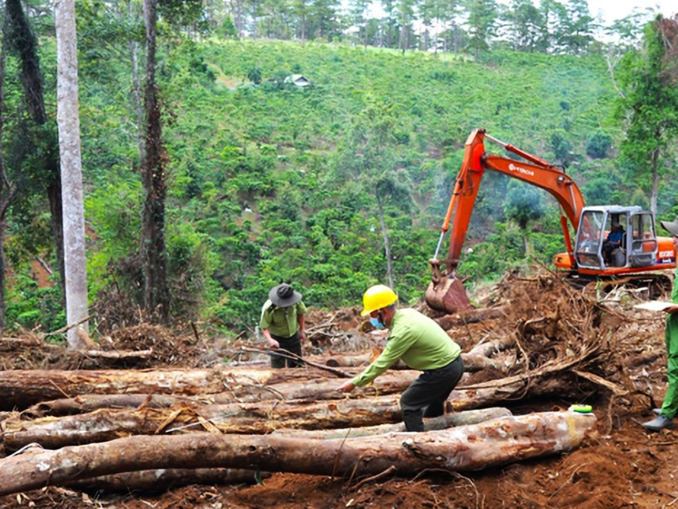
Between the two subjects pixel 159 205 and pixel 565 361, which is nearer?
pixel 565 361

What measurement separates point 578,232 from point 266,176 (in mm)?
19673

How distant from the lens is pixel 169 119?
14.5m

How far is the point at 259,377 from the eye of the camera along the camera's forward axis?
6.84 m

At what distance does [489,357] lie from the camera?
8.06 meters

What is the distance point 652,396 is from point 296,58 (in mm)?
45587

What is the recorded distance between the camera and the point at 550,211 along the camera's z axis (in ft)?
101

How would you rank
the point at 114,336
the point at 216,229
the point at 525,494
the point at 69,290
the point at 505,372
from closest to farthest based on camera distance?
1. the point at 525,494
2. the point at 505,372
3. the point at 114,336
4. the point at 69,290
5. the point at 216,229

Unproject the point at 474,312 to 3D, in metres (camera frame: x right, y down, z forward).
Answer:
(2.41, 1.03, 11.40)

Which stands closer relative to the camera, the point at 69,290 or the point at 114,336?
the point at 114,336

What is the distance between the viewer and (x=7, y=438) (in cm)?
481

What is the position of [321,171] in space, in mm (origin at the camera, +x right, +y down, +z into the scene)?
(-883, -4113, 31742)

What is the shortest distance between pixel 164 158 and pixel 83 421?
950 centimetres

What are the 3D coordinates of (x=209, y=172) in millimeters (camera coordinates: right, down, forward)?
(-5925, -3727, 29064)

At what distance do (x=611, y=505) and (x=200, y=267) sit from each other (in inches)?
552

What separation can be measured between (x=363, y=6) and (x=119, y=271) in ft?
173

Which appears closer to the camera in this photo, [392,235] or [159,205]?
[159,205]

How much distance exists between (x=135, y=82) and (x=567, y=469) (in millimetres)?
13522

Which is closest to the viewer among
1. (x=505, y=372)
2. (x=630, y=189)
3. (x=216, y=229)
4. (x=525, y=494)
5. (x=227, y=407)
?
(x=525, y=494)

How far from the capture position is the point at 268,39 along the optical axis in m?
58.1

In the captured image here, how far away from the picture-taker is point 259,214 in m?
28.5

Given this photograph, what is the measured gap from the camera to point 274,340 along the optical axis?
808 centimetres

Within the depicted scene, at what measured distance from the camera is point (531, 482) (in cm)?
501
